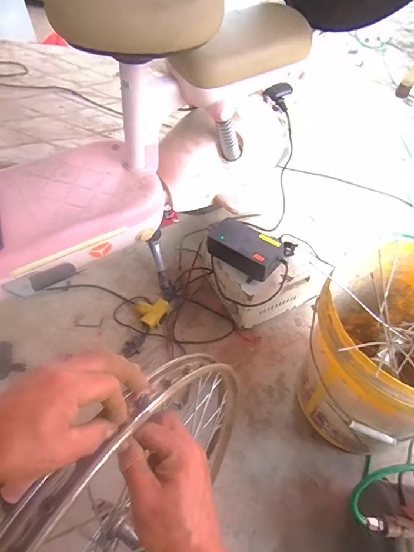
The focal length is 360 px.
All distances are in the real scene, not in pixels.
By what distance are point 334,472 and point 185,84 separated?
896 millimetres

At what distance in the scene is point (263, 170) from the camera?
1049mm

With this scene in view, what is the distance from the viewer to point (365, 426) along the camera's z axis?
0.645 m

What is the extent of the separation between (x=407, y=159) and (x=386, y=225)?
0.652m

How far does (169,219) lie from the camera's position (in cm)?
122.8

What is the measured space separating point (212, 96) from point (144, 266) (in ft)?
1.737

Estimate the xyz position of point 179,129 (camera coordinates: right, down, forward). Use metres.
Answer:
(-0.073, -0.385, 0.950)

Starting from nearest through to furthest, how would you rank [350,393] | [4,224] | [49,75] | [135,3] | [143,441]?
1. [143,441]
2. [135,3]
3. [350,393]
4. [4,224]
5. [49,75]

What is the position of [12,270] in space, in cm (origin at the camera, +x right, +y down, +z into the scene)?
(-41.6, -1.1, 77.3)

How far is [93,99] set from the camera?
170.3 centimetres

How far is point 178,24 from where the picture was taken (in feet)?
1.915

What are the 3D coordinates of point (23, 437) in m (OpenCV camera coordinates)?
(-0.135, 0.119, 0.267)

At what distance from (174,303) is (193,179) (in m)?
0.340

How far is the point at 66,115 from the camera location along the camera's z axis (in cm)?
150.1

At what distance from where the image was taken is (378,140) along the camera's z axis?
1721 mm

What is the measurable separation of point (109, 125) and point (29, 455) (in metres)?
1.483

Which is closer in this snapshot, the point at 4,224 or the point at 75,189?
the point at 4,224

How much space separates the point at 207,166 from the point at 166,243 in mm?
329

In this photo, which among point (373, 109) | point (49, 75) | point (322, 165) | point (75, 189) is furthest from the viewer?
point (373, 109)

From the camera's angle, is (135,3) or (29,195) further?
(29,195)

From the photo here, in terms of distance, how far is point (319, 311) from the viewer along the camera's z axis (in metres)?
0.634

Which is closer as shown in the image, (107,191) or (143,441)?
(143,441)

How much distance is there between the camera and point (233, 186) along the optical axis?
103.1cm
